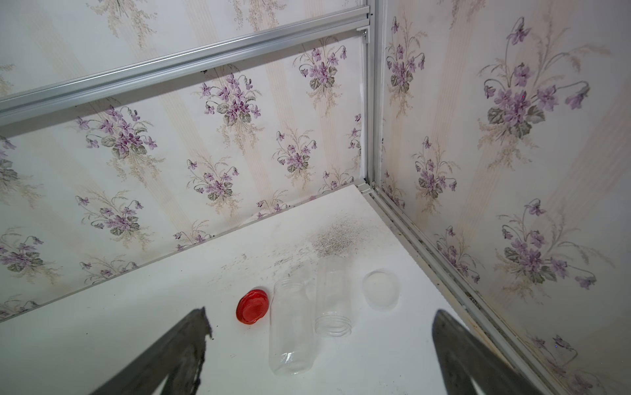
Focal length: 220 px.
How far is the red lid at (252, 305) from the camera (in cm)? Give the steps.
Actual size ≈ 5.9 cm
Edge pixels: (244, 296), (262, 317)
Apparent size = √((262 - 244)² + (317 - 296)²) = 28 px
Depth = focal length × actual size / apparent size = 220 × 5.9 / 28 = 46.4 cm
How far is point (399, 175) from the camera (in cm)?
60.0
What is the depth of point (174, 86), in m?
0.437
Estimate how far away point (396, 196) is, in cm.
64.8
